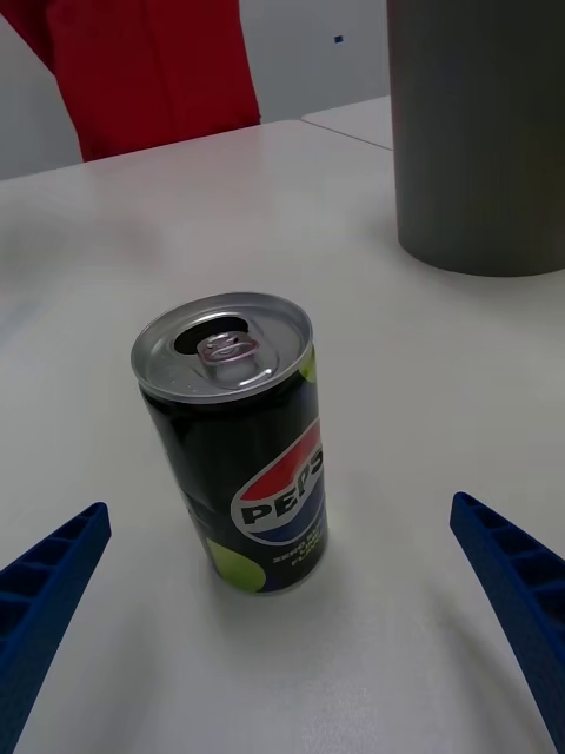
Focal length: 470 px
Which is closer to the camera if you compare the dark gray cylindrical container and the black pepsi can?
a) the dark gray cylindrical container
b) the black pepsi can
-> b
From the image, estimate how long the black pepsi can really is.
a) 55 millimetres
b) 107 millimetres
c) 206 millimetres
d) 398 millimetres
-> b
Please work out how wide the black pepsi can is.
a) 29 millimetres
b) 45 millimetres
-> b
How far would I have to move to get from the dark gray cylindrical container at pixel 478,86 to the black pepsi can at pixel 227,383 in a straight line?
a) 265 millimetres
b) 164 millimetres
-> a
